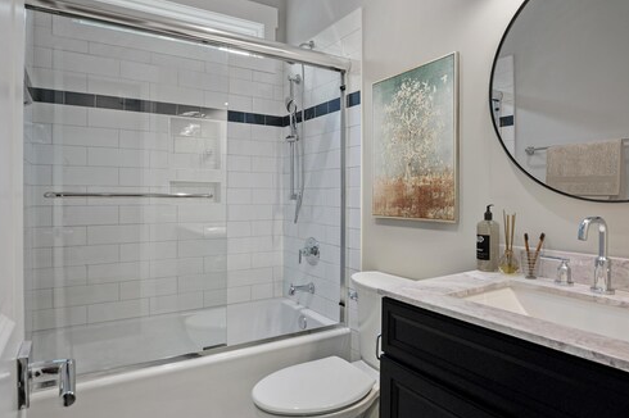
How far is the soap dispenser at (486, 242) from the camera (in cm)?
143.7
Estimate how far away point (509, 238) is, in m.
1.395
